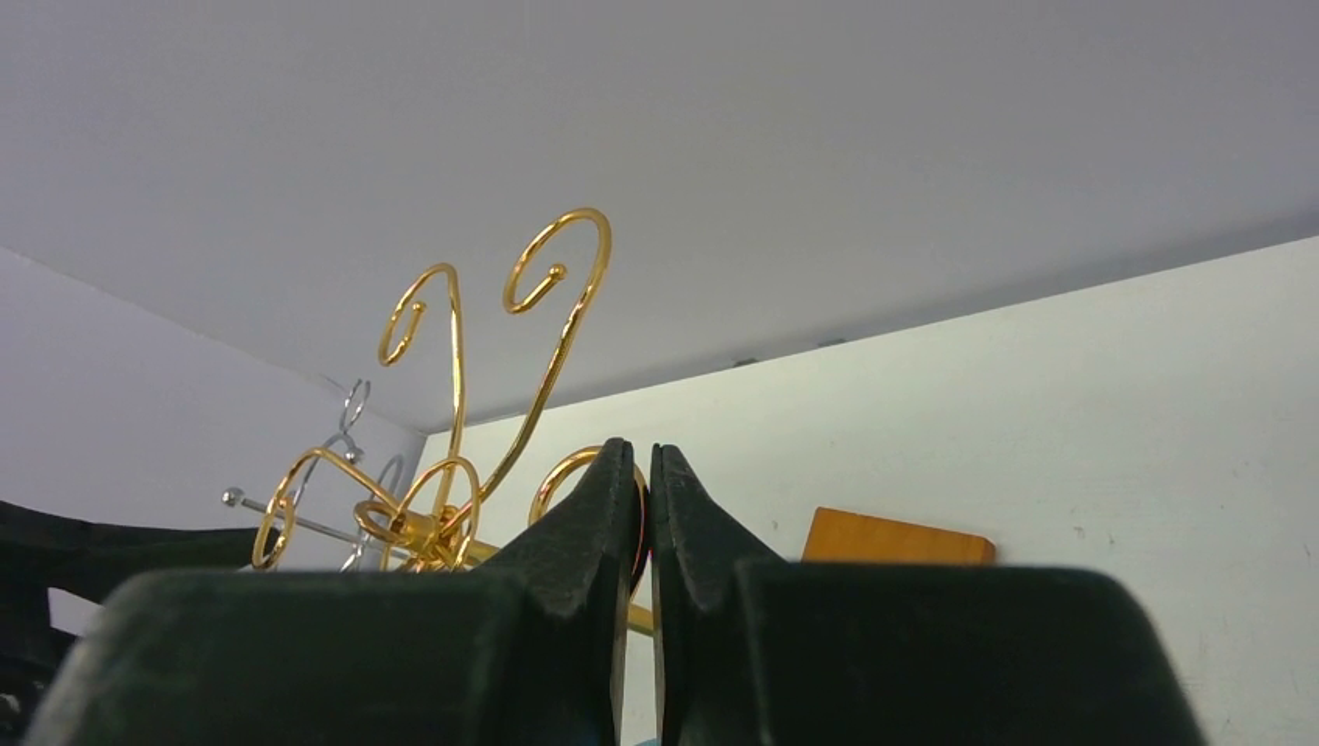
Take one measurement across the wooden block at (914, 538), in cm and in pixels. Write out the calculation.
Actual size ≈ 12.0 cm
Endpoints: (808, 533), (992, 542)
Apparent size = √((992 - 808)² + (542 - 533)²) = 184 px
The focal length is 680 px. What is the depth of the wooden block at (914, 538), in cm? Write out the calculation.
Distance = focal length · actual size / apparent size = 680 · 12.0 / 184 = 44.3 cm
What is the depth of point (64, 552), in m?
0.28
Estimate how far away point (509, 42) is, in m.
0.38
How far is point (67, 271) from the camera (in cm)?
72.5
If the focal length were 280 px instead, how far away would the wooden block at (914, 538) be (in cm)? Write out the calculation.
Distance = focal length · actual size / apparent size = 280 · 12.0 / 184 = 18.3 cm
